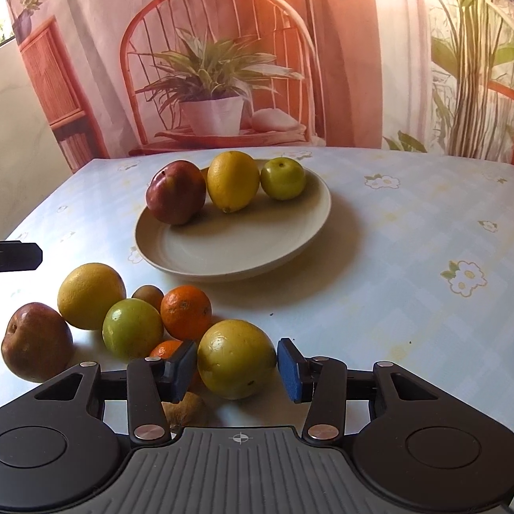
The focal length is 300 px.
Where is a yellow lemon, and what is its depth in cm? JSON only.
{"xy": [234, 172], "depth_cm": 27.7}
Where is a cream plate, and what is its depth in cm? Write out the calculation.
Pixel: (218, 247)
Edge pixels: (142, 255), (329, 210)
Span in the image = √((329 − 142)² + (255 − 210)²) = 192 px
True span ≈ 17.5 cm
Distance from the camera = focal length × true span / span in the image = 300 × 17.5 / 192 = 27.3 cm
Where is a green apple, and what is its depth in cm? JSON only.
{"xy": [282, 177], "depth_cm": 28.2}
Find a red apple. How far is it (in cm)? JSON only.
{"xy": [176, 191], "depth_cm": 28.0}
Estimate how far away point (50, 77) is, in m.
0.517
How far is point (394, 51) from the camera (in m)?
0.332
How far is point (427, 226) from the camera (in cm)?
24.9
